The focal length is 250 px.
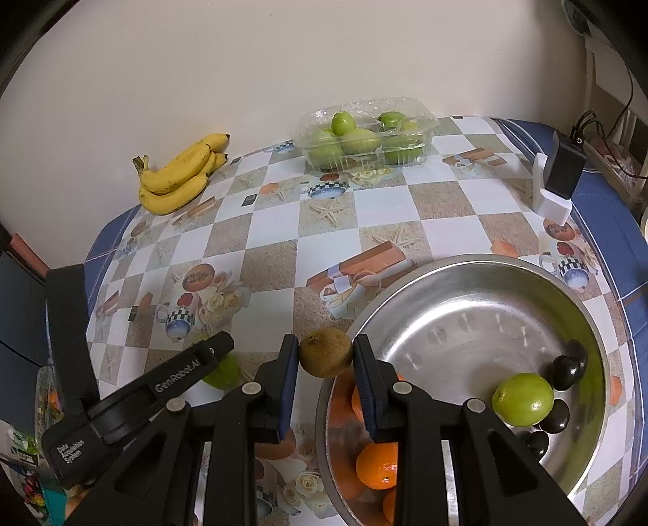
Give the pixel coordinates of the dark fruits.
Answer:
(567,368)

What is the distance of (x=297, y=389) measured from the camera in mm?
186

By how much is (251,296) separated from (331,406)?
0.14 m

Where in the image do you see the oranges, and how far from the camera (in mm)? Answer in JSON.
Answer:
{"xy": [377, 465], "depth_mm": 117}

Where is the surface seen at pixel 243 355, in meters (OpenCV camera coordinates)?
(-0.073, 0.071, 0.214)

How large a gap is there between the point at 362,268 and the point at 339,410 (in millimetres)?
127

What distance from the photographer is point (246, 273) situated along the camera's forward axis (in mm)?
262

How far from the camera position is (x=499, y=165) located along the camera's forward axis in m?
0.25

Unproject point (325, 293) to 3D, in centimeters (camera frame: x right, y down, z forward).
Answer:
(0.2, 1.4, 22.4)

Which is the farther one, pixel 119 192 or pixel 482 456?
pixel 119 192

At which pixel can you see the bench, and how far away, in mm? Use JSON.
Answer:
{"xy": [263, 234], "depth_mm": 286}

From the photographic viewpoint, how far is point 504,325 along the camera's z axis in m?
0.16

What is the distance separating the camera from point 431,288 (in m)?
0.18

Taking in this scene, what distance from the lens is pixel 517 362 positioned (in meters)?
0.14

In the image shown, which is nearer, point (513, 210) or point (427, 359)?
point (427, 359)

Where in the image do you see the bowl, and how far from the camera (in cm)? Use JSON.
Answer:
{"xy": [466, 324], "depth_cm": 17.3}

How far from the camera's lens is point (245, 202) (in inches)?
13.08

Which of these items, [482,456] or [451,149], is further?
[451,149]

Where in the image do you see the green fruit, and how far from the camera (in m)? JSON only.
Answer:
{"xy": [223, 372], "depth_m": 0.184}

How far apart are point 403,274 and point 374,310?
0.203 ft

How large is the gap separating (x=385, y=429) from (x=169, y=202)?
48.0cm

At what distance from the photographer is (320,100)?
0.35 metres
